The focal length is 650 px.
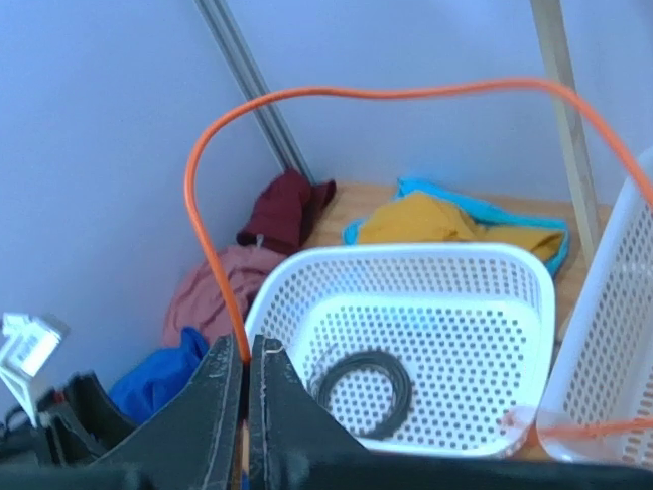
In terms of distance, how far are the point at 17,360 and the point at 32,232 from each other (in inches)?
18.11

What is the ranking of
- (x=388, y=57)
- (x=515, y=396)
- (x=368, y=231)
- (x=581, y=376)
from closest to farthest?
(x=581, y=376)
(x=515, y=396)
(x=388, y=57)
(x=368, y=231)

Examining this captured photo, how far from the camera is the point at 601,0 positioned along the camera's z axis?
2.287 ft

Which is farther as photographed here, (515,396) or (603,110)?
(603,110)

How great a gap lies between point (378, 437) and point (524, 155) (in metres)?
0.418

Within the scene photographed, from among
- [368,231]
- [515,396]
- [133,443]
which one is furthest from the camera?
[368,231]

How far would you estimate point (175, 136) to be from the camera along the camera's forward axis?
0.994 meters

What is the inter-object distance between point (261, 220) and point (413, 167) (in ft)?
0.817

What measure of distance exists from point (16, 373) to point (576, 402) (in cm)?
47.0

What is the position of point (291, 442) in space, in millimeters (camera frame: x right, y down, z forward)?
(-5, 26, 83)

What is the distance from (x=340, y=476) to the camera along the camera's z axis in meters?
0.033

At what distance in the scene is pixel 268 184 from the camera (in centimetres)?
116.2

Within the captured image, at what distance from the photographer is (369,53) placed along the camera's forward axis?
909mm

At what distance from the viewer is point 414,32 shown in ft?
2.776

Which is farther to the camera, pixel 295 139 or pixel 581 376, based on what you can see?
pixel 295 139

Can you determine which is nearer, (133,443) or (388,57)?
(133,443)

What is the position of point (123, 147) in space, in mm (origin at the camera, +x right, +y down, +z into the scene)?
(-296, -142, 922)

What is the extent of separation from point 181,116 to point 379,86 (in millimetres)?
302

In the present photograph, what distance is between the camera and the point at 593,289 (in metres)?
0.629

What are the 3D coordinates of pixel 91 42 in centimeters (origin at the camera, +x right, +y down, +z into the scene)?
(-32.1, -27.6, 86.3)

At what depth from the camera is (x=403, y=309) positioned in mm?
826

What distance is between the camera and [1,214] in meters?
0.796

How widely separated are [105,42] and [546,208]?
641 millimetres
